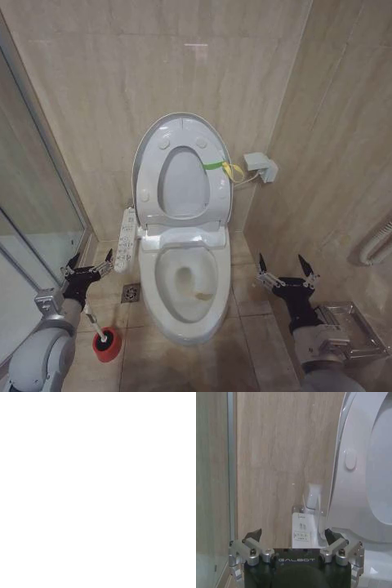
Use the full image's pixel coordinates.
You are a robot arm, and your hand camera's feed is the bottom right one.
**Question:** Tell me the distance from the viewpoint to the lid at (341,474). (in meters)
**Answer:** 0.35m

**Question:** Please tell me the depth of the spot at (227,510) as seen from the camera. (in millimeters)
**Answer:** 671mm

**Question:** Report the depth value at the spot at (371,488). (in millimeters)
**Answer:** 442mm

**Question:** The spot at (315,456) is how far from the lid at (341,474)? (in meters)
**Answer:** 0.34m

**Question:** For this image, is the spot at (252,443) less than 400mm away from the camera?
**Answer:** no

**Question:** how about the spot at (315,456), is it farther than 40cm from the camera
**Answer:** yes

